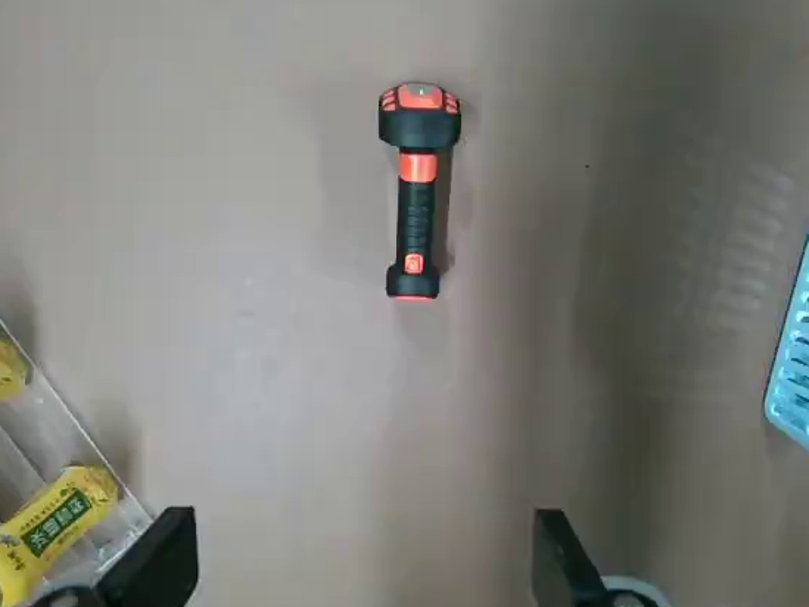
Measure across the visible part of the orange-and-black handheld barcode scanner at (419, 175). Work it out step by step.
True size ≈ 18.5 cm
Endpoints: (419, 83), (419, 299)
Apparent size = 299 - 83 = 216 px
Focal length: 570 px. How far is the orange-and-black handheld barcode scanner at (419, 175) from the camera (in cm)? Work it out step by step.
Depth = focal length × true size / apparent size = 570 × 18.5 / 216 = 48.8 cm
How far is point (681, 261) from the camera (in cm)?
56.2
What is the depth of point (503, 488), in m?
0.611
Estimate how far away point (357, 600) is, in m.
0.639
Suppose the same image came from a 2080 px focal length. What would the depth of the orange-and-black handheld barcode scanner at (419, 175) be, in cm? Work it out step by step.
Depth = focal length × true size / apparent size = 2080 × 18.5 / 216 = 178.1 cm
